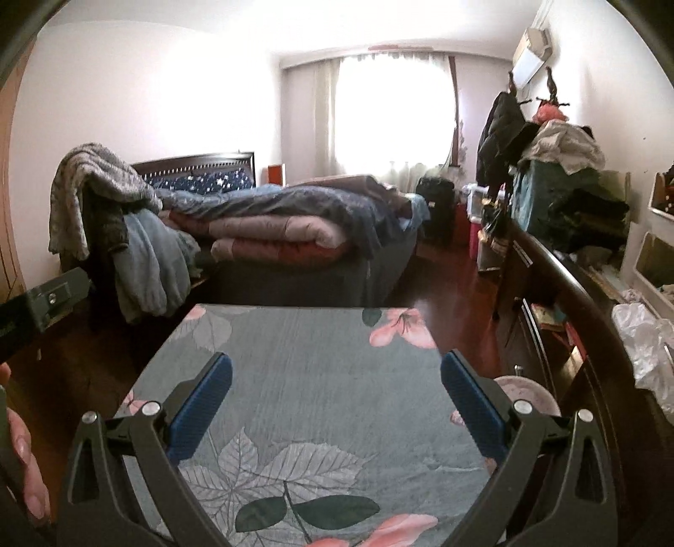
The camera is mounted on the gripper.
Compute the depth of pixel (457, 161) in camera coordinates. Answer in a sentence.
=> It's 2.61 metres away.
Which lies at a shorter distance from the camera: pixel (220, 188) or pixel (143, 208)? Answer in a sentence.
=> Pixel (143, 208) is nearer.
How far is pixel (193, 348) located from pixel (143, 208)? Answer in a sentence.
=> My estimate is 0.66 metres.
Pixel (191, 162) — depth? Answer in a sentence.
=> The depth is 2.08 metres.
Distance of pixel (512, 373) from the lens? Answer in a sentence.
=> It's roughly 0.86 metres from the lens.
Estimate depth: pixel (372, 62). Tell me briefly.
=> 2.43 metres or so.
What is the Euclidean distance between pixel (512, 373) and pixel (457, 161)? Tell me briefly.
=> About 2.59 metres apart.
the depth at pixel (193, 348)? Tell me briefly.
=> Maybe 0.46 metres.
